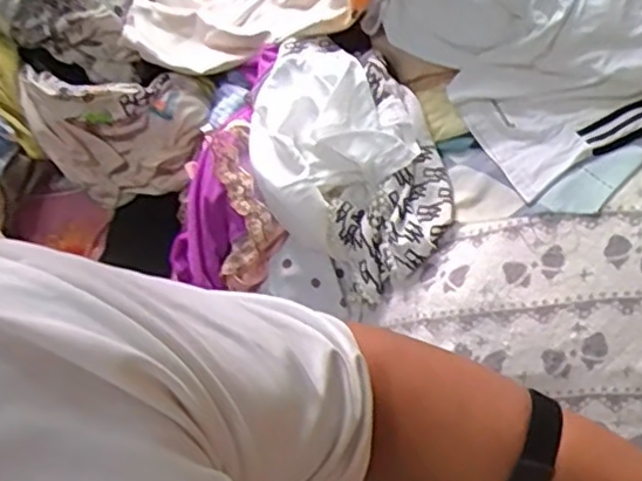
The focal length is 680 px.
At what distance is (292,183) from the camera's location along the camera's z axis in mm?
802

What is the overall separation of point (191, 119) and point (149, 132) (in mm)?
56

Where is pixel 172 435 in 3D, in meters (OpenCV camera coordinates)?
(-0.050, 0.069, 0.251)

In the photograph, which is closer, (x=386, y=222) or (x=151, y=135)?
(x=386, y=222)

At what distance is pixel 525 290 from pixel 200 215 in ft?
1.399

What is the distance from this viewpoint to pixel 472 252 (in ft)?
2.441

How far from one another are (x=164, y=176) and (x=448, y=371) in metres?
0.665

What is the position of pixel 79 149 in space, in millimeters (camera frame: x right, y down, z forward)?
(-297, -114, 974)

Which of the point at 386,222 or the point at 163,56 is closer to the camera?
the point at 386,222

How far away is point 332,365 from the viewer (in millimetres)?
355

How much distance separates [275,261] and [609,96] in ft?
1.467

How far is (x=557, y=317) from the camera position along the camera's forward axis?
67.1cm

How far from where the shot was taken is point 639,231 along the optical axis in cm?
65.4

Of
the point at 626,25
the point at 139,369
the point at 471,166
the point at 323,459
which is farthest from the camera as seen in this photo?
the point at 471,166

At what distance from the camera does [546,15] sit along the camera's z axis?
0.728 meters

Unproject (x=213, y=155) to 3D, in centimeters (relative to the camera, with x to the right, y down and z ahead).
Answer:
(-12.2, -10.2, 88.6)

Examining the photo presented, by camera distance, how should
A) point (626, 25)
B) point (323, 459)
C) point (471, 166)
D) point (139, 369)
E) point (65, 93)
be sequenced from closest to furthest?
point (139, 369)
point (323, 459)
point (626, 25)
point (471, 166)
point (65, 93)

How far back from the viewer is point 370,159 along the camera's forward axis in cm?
80.4

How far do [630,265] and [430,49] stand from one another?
1.163 ft

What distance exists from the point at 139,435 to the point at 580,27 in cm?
65.9

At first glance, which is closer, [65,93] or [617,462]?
[617,462]

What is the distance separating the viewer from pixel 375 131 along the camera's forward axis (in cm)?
80.8

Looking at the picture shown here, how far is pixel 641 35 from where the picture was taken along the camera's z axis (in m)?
0.702
